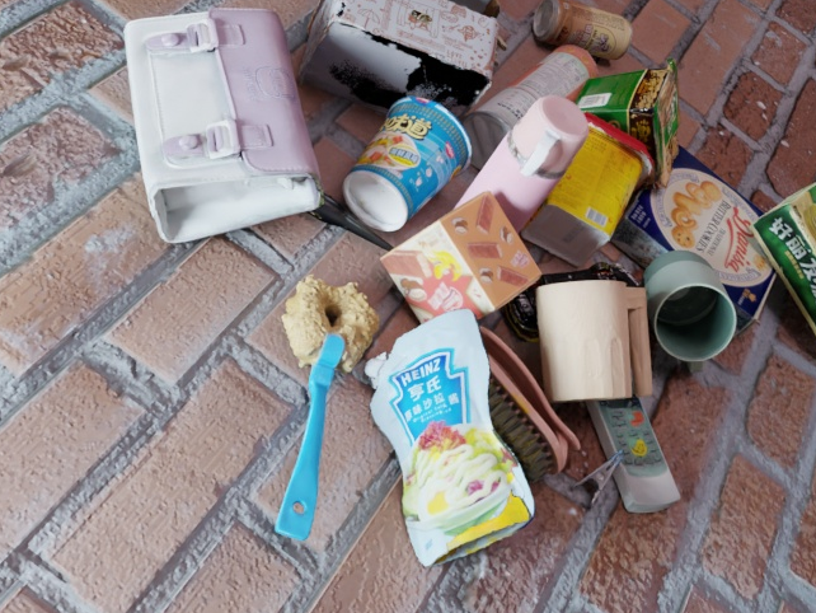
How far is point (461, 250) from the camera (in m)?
1.02
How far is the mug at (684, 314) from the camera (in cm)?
118.7
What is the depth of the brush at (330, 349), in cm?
93.3
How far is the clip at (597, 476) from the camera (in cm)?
103.3
